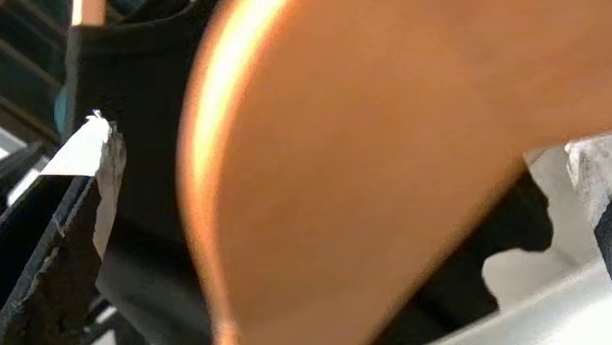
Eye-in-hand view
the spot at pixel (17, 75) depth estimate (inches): 62.6
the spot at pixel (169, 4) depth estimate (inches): 17.0
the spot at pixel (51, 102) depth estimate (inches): 65.2
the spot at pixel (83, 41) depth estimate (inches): 15.0
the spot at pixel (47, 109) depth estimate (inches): 65.5
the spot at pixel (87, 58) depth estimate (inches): 15.3
